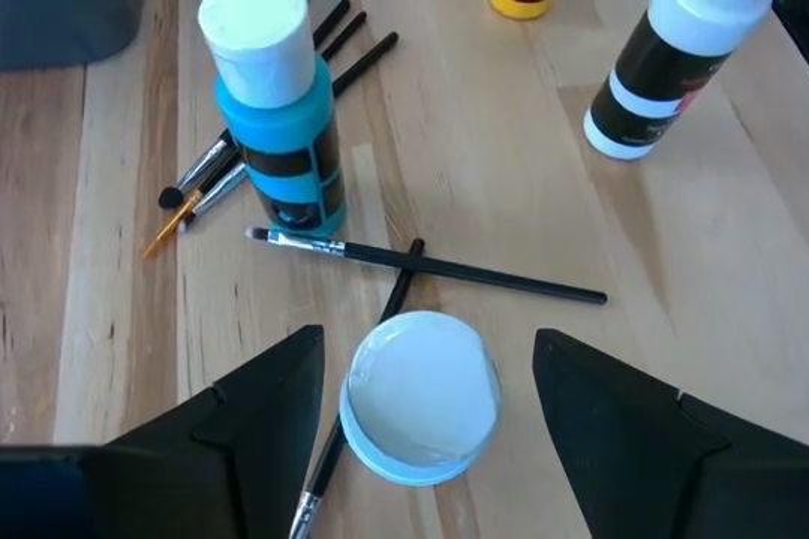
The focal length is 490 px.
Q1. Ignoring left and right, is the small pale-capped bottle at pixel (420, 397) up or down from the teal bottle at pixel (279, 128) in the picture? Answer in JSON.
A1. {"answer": "down"}

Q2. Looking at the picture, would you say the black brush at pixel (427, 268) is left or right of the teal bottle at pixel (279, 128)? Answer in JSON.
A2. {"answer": "right"}

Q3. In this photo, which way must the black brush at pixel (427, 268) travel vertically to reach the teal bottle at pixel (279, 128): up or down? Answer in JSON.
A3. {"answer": "up"}

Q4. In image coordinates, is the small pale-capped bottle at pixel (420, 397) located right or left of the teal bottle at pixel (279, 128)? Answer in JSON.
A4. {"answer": "right"}

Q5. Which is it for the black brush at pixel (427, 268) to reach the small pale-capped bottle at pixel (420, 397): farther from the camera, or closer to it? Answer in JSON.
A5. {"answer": "closer"}

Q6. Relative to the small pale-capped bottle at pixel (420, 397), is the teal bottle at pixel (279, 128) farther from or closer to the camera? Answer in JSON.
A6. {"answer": "farther"}

